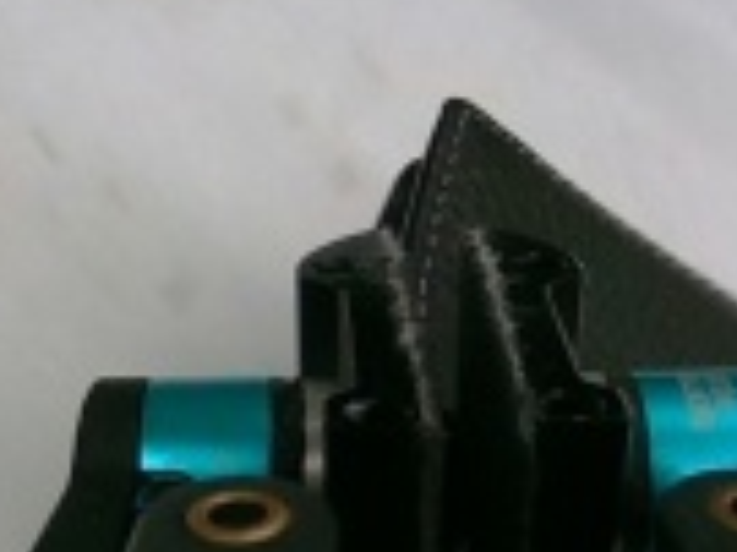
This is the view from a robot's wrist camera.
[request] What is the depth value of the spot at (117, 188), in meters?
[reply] Roughly 0.176 m from the viewpoint.
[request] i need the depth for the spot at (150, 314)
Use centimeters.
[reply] 16.6 cm.
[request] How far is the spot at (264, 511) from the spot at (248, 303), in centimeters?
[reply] They're about 9.4 cm apart.
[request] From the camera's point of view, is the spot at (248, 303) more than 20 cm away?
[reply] no
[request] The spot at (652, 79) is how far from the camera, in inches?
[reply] 8.1 in.
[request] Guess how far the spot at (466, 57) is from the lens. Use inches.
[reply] 7.9 in, roughly.
